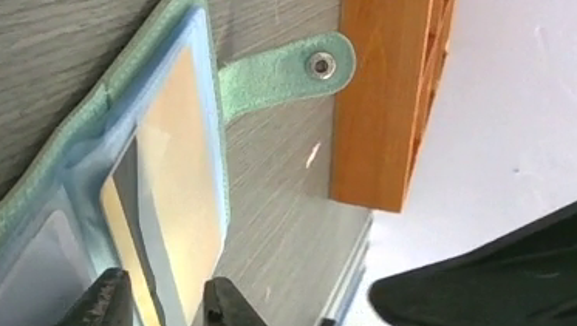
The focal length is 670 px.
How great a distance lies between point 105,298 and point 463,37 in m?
0.591

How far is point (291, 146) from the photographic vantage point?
1.124 feet

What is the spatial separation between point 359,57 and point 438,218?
0.356 meters

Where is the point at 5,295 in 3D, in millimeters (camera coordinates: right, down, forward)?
(-51, 24, 113)

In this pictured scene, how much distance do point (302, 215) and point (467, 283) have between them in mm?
238

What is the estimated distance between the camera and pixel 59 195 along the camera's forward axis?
12.7cm

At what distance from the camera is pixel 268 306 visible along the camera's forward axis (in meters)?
0.354

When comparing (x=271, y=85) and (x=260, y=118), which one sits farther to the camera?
(x=260, y=118)

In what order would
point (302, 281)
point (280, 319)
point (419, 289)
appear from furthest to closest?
point (302, 281), point (280, 319), point (419, 289)

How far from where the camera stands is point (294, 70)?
0.230 m

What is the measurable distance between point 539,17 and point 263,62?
1.566 ft

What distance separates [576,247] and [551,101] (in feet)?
1.673

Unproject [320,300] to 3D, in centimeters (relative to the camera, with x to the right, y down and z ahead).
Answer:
(2.3, 10.5, 51.5)

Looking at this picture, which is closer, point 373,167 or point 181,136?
point 181,136

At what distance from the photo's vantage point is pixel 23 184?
12.2cm

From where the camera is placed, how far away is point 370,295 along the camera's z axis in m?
0.162

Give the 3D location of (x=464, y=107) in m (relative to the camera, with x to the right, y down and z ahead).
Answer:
(0.164, -0.052, 0.681)

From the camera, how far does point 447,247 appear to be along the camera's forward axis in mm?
738

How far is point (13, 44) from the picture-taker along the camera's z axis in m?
0.119

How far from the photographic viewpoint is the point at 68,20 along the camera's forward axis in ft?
0.446

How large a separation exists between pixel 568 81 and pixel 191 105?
1.784ft

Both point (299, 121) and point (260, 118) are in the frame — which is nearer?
point (260, 118)

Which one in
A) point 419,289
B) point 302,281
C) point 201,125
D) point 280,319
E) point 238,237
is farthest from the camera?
point 302,281
